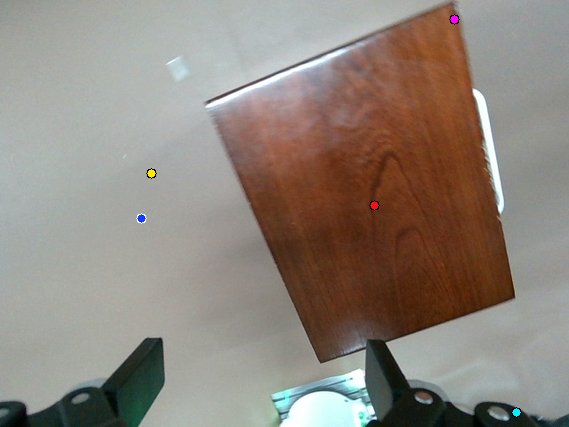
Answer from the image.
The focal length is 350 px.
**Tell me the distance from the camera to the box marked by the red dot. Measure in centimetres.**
37.7

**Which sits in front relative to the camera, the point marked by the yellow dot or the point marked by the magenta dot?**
point marked by the magenta dot

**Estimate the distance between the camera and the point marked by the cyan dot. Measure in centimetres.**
9.3

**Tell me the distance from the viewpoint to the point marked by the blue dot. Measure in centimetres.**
59.5

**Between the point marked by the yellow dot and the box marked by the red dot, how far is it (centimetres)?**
38.0

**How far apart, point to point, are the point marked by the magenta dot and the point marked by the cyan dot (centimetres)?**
34.7

